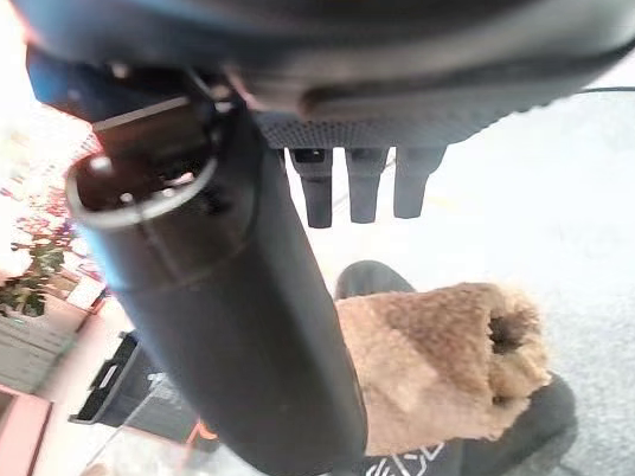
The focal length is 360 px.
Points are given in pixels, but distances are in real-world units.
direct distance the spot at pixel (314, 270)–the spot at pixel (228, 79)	1.9 inches
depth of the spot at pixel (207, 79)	2.3 inches
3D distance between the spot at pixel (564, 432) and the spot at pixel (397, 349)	3.3 inches
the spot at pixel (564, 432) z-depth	5.9 inches
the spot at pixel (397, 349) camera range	5.5 inches
